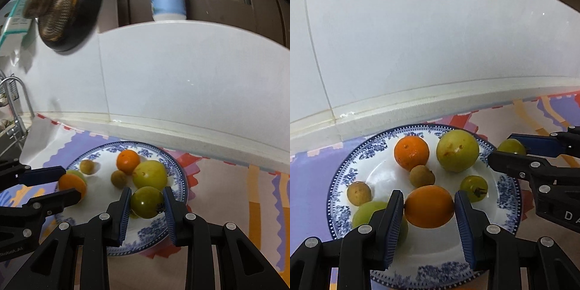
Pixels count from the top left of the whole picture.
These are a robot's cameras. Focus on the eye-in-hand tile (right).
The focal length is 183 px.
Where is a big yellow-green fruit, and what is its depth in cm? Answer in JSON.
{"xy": [457, 150], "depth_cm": 19.1}
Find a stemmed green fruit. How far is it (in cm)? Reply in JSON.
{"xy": [474, 188], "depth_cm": 17.3}
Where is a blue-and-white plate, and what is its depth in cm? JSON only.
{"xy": [508, 200], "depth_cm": 17.7}
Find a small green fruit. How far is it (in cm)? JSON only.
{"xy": [512, 146], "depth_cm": 14.7}
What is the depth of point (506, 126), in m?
0.282
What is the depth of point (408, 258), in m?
0.143
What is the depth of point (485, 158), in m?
0.223
